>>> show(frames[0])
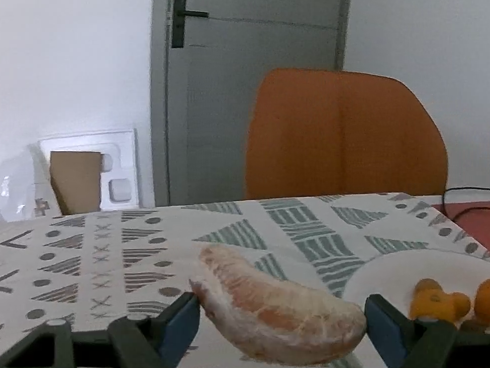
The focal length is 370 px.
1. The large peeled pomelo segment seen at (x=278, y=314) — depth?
12.9 centimeters.
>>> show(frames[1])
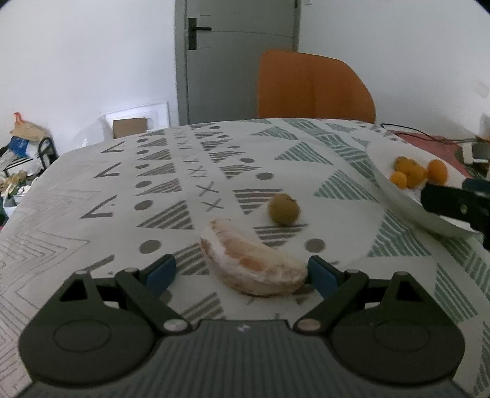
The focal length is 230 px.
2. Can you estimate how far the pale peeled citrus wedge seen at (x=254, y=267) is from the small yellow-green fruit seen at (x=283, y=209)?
About 6.3 centimeters apart.
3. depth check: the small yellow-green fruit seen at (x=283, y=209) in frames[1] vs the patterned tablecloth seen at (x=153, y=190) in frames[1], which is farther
Probably the patterned tablecloth.
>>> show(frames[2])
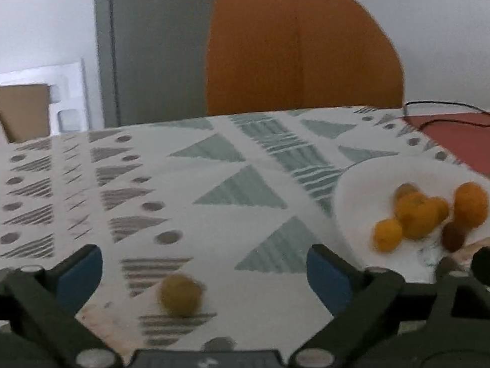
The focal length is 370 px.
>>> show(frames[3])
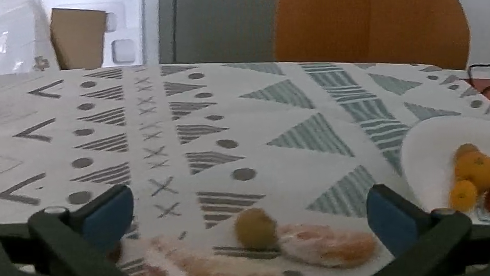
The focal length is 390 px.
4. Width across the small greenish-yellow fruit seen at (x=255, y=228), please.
Looks like 2.7 centimeters.
